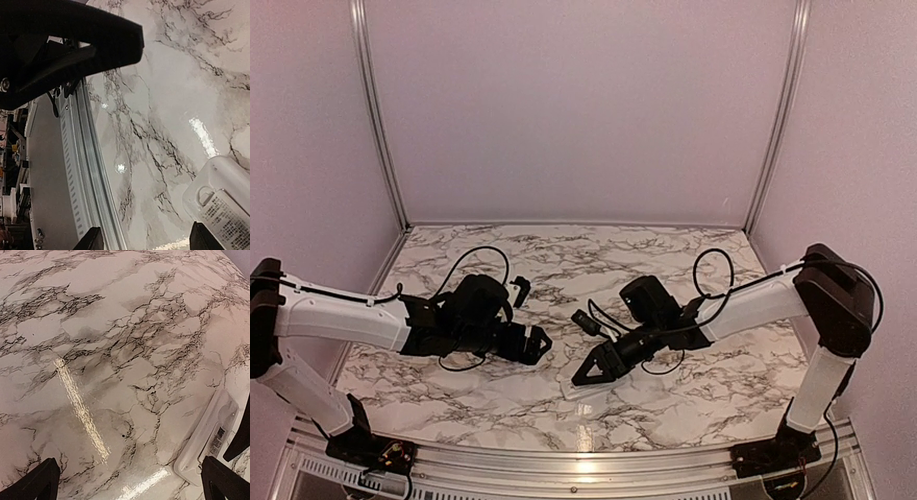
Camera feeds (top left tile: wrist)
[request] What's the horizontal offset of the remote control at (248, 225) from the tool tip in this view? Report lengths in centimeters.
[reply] I'd say 5.6 centimeters right.
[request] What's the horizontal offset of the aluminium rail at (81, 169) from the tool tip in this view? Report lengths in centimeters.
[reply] I'd say 9.6 centimeters left.
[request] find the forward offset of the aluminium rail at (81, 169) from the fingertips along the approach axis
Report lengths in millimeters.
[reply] Roughly 187 millimeters ahead of the tips.
